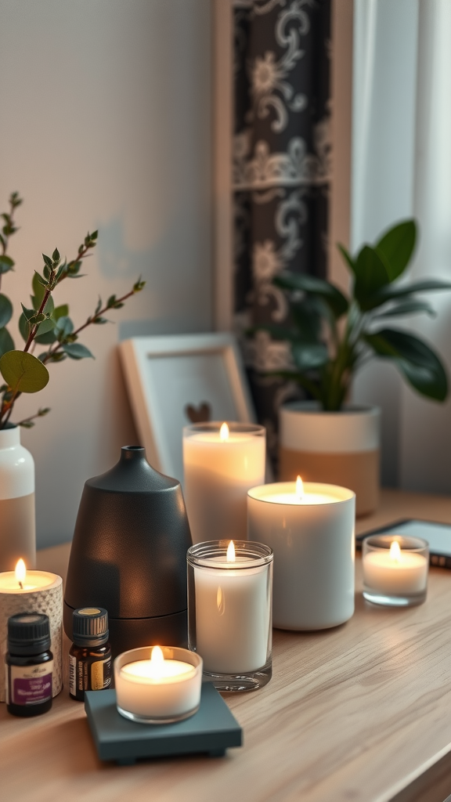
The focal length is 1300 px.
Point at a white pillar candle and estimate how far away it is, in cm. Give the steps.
Position in the image: (308, 551)
Endpoints: (293, 482), (322, 628)
Size in pixels = √((322 − 293)² + (628 − 482)²) = 149 px
True size ≈ 11.2 cm
Distance from the camera = focal length × true size ÷ size in pixels = 1300 × 11.2 ÷ 149 = 97.7 cm
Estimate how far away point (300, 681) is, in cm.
90.0
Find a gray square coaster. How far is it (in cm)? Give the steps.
Position in the image: (161, 737)
Endpoints: (91, 729), (242, 731)
Size in pixels = √((242 − 91)² + (731 − 729)²) = 151 px
True size ≈ 9.3 cm
Distance from the camera = focal length × true size ÷ size in pixels = 1300 × 9.3 ÷ 151 = 80.1 cm
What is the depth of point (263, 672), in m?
0.90
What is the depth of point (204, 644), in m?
0.90
